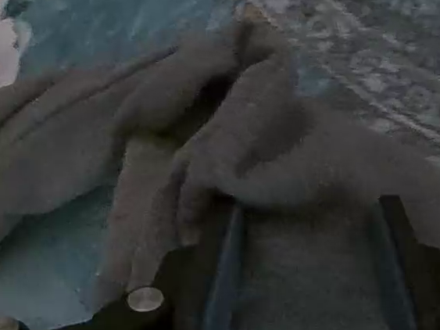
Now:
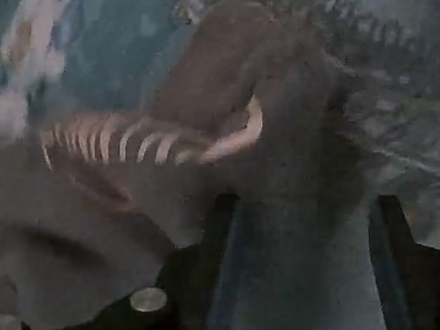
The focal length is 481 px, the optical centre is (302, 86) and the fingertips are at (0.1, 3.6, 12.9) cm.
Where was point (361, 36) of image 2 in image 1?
[380, 2]
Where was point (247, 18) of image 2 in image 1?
out of view
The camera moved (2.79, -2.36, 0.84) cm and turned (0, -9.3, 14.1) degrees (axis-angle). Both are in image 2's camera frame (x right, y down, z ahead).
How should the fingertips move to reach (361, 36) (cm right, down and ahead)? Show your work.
Same point in image 1: (380, 2)
Lens distortion: small
With the camera's turn undone = (380, 2) rotated by (0, 9.3, -14.1) degrees = (438, -28)
Disparity in x = 438 - 361 = 77 px
Pixels from centre = 438 - 302 = 136 px
Depth = (focal length * move right - pixels from centre * move ahead) / disparity = (481 * 2.79 - 136 * 0.84) / 77 = (1341.99 - 114.24) / 77 = 1227.75 / 77 = 15.9 cm
Right of the camera = (x - centre x) * depth / focal length = (361 - 302) * 15.9 / 481 = 2.0 cm
Down from the camera = (y - centre y) * depth / focal length = (36 - 86) * 15.9 / 481 = -1.7 cm
Offset = (right, down, depth) - fingertips = (2.0, -1.7, 15.9) - (0.1, 3.6, 12.9) = (1.9, -5.3, 3.0) cm
Is that point where the fingertips would close? no
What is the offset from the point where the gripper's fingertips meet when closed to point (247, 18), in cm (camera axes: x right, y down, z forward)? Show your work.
Same point in image 1: out of view, so can't triangulate
Estimated depth ~ 18.0 cm
Right of the camera = (x - centre x) * depth / focal length = (247 - 302) * 18.0 / 481 = -2.1 cm
Down from the camera = (y - centre y) * depth / focal length = (18 - 86) * 18.0 / 481 = -2.5 cm
Offset = (right, down, depth) - fingertips = (-2.1, -2.5, 18.0) - (0.1, 3.6, 12.9) = (-2.2, -6.1, 5.1) cm
Is that point where the fingertips would close? no
